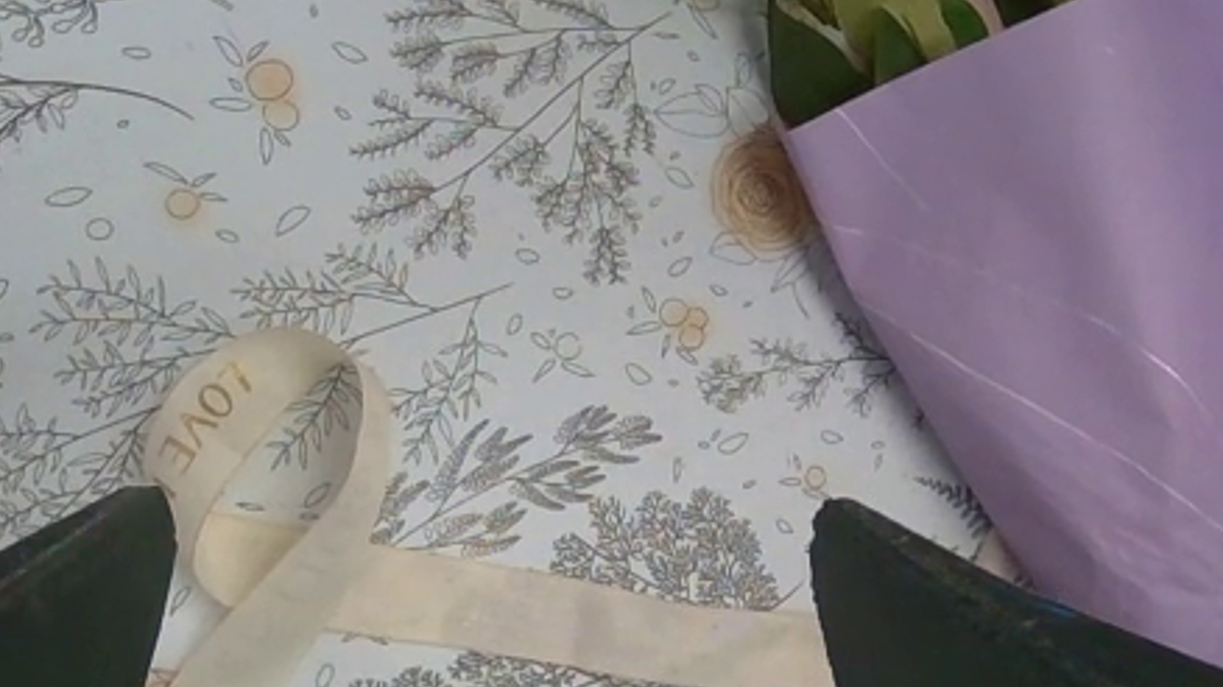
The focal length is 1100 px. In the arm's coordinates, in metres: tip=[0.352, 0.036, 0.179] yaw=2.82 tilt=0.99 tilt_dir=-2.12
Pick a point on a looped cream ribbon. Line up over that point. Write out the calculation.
Looped cream ribbon: pixel (286, 585)
Going straight down, the gripper lands at: (309, 491)
Gap right in the image ≈ -0.008 m
Gap up in the image ≈ -0.024 m
Image right, in the arm's axes = (cos(yaw), sin(yaw)) = (cos(2.82), sin(2.82)) = (-0.949, 0.316)
Image up, in the arm's axes = (-sin(yaw), cos(yaw)) = (-0.316, -0.949)
Move = gap right * image right + gap up * image up = -0.008 * (-0.949, 0.316) + (-0.024) * (-0.316, -0.949) = (0.015, 0.020) m
Goal = tip + move = (0.352, 0.036) + (0.015, 0.020) = (0.367, 0.056) m
Distance to move = sqrt(0.015^2 + 0.020^2) = 0.025 m
Already lined up (within 0.02 m)? 0.025 >= 0.02, so no
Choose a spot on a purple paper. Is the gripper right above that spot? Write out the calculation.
Purple paper: pixel (1118, 230)
Going straight down, the gripper lands at: (309, 491)
Gap right in the image ≈ 0.226 m
Gap up in the image ≈ 0.075 m
Image right, in the arm's axes = (cos(yaw), sin(yaw)) = (cos(2.82), sin(2.82)) = (-0.949, 0.316)
Image up, in the arm's axes = (-sin(yaw), cos(yaw)) = (-0.316, -0.949)
Move = gap right * image right + gap up * image up = 0.226 * (-0.949, 0.316) + 0.075 * (-0.316, -0.949) = (-0.238, 0.000) m
Goal = tip + move = (0.352, 0.036) + (-0.238, 0.000) = (0.114, 0.036) m
Distance to move = sqrt((-0.238)^2 + 0.000^2) = 0.238 m
Lined up (within 0.02 m)? 0.238 >= 0.02, so no
